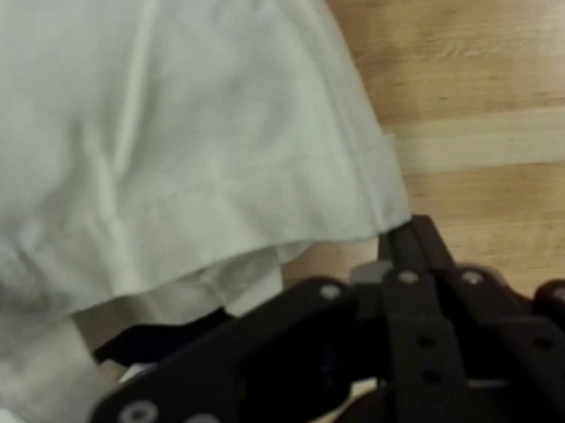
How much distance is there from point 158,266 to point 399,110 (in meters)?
0.13

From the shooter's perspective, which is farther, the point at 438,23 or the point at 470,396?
the point at 438,23

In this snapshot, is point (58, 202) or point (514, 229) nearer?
point (58, 202)

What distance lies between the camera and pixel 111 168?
0.20 meters

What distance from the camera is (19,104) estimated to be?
198 millimetres

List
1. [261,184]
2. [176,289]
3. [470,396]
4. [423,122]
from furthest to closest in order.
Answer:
[423,122], [176,289], [261,184], [470,396]

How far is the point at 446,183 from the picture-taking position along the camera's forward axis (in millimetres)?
265

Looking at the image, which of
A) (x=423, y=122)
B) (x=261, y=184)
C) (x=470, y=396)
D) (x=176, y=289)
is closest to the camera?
(x=470, y=396)

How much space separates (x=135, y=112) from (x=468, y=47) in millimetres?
147

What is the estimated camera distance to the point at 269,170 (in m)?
0.19

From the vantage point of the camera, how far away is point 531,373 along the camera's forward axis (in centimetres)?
8.9

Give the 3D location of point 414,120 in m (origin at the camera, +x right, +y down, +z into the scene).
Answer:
(0.062, -0.043, 0.254)

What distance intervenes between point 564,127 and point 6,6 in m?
0.24

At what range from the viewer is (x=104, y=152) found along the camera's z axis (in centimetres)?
20.0

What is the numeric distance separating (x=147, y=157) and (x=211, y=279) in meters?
0.05

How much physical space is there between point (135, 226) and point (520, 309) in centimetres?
13.6

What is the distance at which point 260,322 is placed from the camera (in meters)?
0.11

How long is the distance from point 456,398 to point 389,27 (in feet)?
0.63

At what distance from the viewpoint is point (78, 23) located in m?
0.19

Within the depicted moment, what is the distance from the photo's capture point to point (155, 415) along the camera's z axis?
0.290 feet

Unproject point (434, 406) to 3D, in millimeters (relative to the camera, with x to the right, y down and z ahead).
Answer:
(23, 29, 82)

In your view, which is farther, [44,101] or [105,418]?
[44,101]

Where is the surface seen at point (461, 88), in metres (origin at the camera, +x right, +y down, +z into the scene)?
(0.082, -0.057, 0.247)
